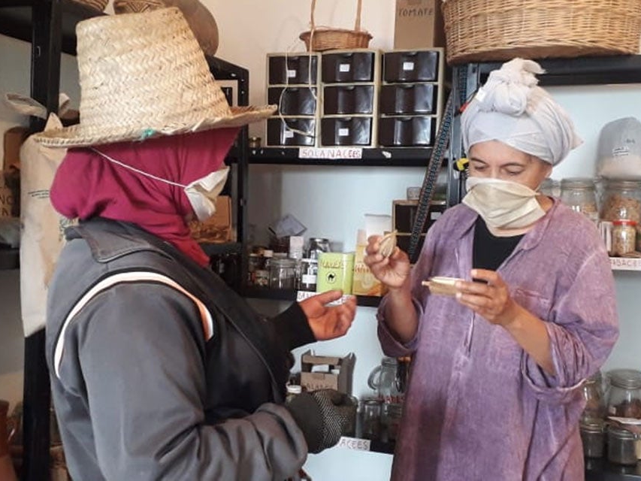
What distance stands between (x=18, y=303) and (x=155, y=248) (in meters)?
1.25

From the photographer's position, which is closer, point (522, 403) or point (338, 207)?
point (522, 403)

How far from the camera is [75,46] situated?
209 centimetres

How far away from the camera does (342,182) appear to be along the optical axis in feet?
8.53

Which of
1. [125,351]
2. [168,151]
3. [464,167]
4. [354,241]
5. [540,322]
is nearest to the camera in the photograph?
[125,351]

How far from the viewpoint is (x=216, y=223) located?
91.8 inches

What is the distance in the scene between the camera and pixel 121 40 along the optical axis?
1173 mm

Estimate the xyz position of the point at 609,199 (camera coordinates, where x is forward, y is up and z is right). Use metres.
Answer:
(2.07, 0.12, 0.83)

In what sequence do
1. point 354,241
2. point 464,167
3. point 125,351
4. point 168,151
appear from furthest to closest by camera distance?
1. point 354,241
2. point 464,167
3. point 168,151
4. point 125,351

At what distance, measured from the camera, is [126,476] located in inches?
36.1

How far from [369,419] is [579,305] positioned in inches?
42.0

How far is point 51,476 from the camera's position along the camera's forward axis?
169 cm

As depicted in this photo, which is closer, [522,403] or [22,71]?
[522,403]

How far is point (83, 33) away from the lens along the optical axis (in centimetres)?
123

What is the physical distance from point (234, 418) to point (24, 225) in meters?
0.79

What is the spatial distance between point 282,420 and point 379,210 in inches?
61.2

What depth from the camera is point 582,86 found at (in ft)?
7.58

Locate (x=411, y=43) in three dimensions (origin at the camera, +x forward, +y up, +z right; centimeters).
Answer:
(217, 59, 27)

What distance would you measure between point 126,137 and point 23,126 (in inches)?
32.7

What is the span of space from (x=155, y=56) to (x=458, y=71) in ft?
3.60

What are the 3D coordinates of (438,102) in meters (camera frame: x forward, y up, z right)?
(2.11, 0.40, 0.34)

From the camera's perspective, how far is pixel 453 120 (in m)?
2.03
